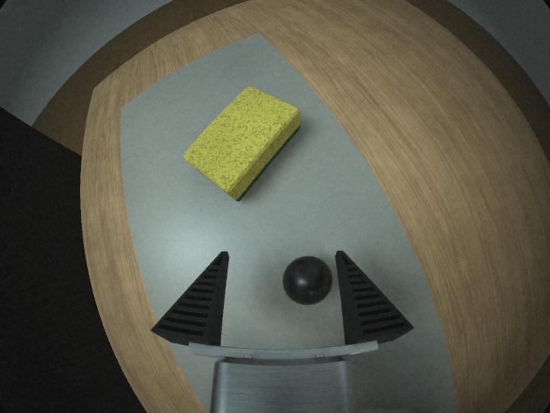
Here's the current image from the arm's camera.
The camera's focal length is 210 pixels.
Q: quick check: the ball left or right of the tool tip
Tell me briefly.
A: Horizontally, the ball is offset from the gripper to the right.
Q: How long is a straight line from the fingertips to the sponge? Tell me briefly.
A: The distance separating the sponge from the fingertips is 10.4 cm.
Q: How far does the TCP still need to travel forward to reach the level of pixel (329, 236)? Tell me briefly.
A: Pixel (329, 236) lies ahead of the gripper tips, along the gripper axis, by 3.5 cm.
